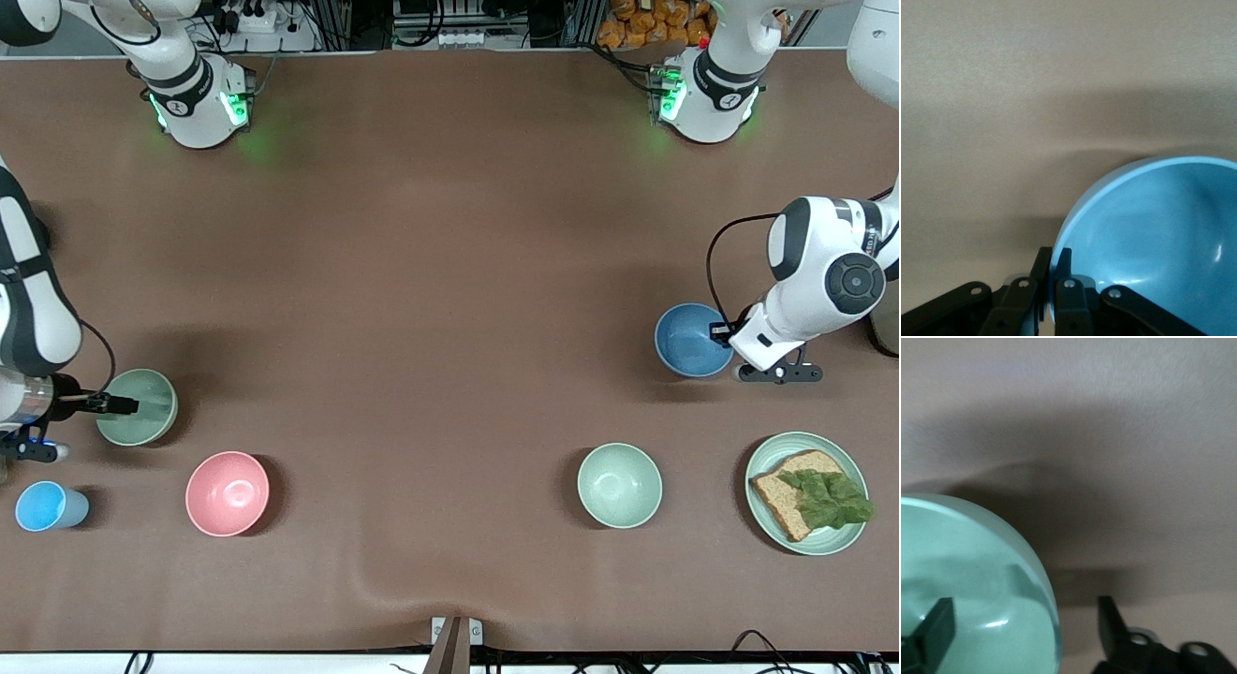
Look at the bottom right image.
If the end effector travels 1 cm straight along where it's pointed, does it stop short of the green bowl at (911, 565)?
Yes
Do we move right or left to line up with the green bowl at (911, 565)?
Left
